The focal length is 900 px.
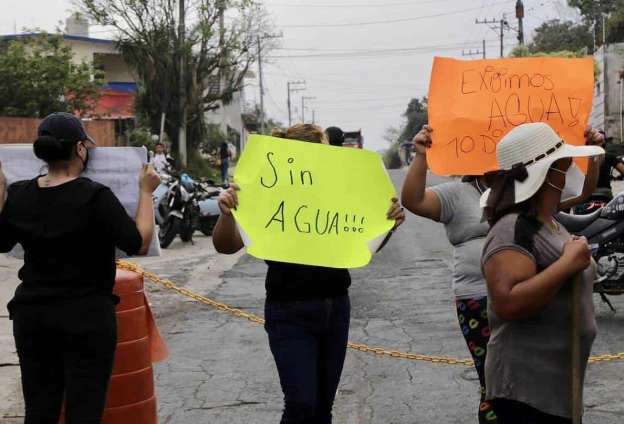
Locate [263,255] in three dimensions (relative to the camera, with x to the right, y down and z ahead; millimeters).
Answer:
(-210, 189, 3902)

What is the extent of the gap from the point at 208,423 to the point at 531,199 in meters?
3.17

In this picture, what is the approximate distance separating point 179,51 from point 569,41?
1310 inches

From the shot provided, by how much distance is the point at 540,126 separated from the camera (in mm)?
3242

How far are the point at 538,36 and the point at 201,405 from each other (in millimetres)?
64225

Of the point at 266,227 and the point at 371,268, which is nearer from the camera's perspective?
the point at 266,227

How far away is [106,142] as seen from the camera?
66.2 feet

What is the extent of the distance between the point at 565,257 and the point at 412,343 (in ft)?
15.9

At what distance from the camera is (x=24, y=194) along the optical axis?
12.2 ft

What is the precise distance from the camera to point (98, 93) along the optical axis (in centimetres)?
2494

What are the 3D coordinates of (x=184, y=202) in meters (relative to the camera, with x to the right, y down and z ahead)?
(-2.20, -0.17, 15.55)

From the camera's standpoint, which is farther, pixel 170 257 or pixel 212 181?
pixel 212 181

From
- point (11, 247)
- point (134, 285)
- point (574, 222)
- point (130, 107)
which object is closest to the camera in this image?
point (11, 247)

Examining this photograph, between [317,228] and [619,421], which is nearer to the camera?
[317,228]

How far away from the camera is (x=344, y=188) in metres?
4.09

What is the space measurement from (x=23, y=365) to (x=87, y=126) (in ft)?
54.5

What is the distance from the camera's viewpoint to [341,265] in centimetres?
394

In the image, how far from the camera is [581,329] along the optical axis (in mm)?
3111

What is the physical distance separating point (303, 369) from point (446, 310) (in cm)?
534

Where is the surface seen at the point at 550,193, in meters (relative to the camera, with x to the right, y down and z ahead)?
(0.84, -0.06, 3.17)

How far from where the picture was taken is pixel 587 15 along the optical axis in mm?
59000

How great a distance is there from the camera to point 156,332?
5.06 m

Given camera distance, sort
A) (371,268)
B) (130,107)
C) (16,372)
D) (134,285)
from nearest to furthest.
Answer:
(134,285)
(16,372)
(371,268)
(130,107)
